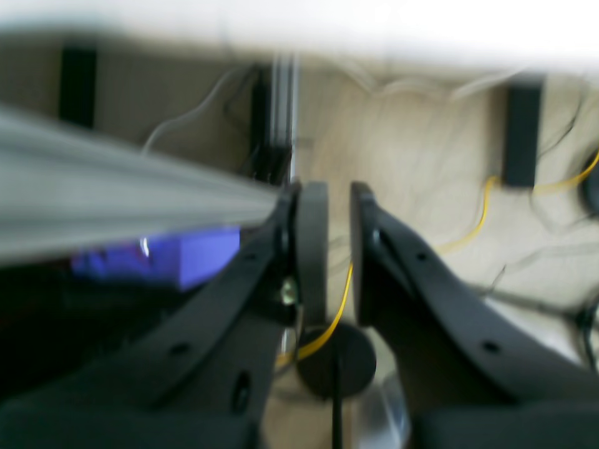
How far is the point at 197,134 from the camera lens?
94.9 cm

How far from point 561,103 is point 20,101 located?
1438mm

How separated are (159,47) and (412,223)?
0.82 m

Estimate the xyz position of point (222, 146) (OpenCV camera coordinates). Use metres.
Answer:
(-0.202, -0.208, 0.942)

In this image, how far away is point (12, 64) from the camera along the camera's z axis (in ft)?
3.27

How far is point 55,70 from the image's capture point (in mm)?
985

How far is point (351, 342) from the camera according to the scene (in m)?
0.79

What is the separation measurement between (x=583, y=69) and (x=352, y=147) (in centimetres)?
62.4

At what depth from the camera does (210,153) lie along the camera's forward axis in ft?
3.11

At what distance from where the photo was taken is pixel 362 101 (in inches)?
34.86

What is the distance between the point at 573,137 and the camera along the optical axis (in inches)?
32.03

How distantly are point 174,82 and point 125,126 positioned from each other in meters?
0.18

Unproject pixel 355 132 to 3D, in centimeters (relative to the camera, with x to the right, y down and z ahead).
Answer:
(15.1, -24.4, 89.4)

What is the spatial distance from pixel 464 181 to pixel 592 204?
1.117ft

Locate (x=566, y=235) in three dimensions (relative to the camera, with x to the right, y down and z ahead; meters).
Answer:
(0.717, 0.029, 0.842)

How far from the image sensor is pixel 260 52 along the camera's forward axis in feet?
3.00

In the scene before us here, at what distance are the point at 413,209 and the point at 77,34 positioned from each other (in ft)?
3.31

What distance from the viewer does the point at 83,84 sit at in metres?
0.98
